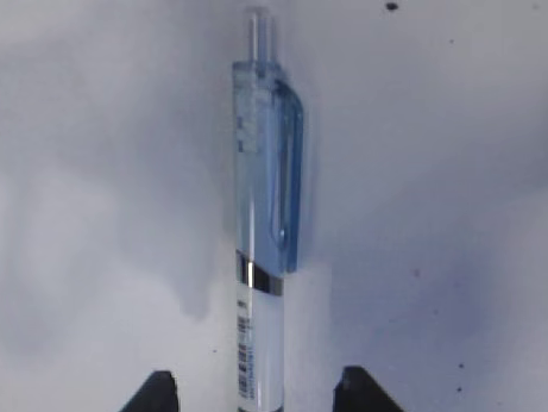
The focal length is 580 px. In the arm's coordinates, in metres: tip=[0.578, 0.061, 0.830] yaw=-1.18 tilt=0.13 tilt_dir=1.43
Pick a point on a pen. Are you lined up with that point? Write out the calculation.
Pen: pixel (268, 107)
Spot straight below the gripper: (260, 339)
Offset right in the picture ≈ 0.001 m
Offset up in the picture ≈ 0.054 m
Picture right, in the arm's axes = (cos(yaw), sin(yaw)) = (cos(-1.18), sin(-1.18)) = (0.381, -0.925)
Picture up, in the arm's axes = (-sin(yaw), cos(yaw)) = (0.925, 0.381)
Move = offset right · picture right + offset up · picture up = 0.001 · (0.381, -0.925) + 0.054 · (0.925, 0.381) = (0.050, 0.020) m
New position = tip + move = (0.578, 0.061) + (0.050, 0.020) = (0.628, 0.081) m
Length of the move = √(0.050² + 0.020²) = 0.054 m
Lined up (within 0.02 m)? 0.054 ≥ 0.02, so no
